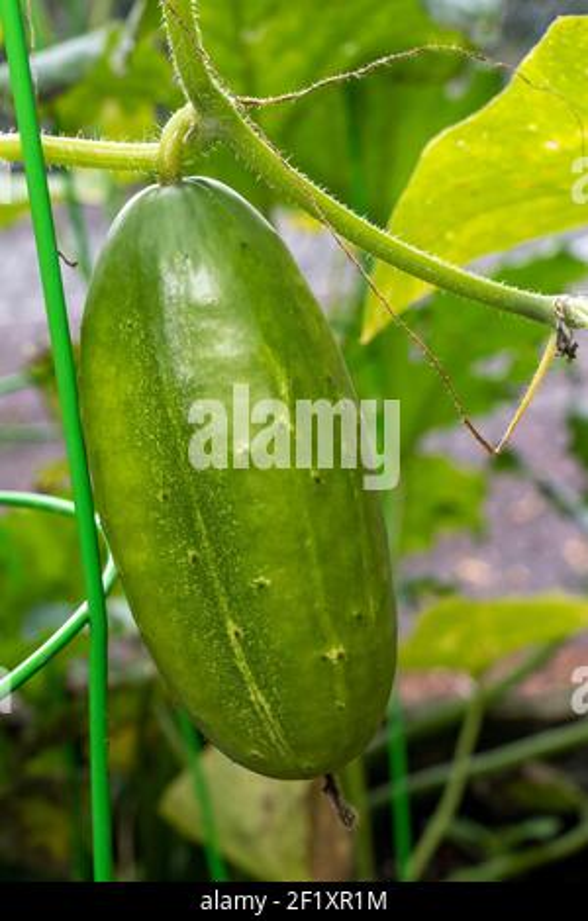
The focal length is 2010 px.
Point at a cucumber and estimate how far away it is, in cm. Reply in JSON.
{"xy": [234, 537], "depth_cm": 45.9}
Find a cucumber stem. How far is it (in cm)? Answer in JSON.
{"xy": [175, 144], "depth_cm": 46.7}
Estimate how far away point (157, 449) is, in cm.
45.9
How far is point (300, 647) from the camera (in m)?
0.463
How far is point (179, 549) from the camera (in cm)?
46.1
